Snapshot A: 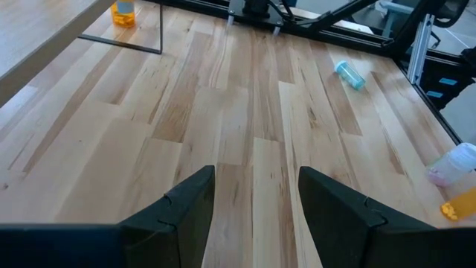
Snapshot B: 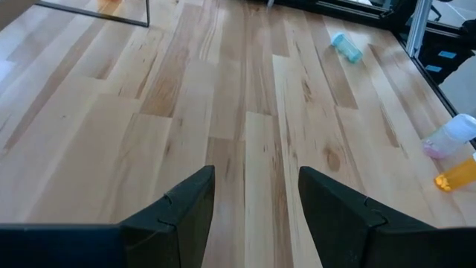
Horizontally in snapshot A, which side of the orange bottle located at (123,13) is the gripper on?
Right.
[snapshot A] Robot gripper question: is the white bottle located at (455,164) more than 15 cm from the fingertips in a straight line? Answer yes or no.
Yes.
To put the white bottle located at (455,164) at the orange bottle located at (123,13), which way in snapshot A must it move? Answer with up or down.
Up.
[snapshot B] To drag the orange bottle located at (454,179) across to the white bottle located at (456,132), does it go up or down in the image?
Up.
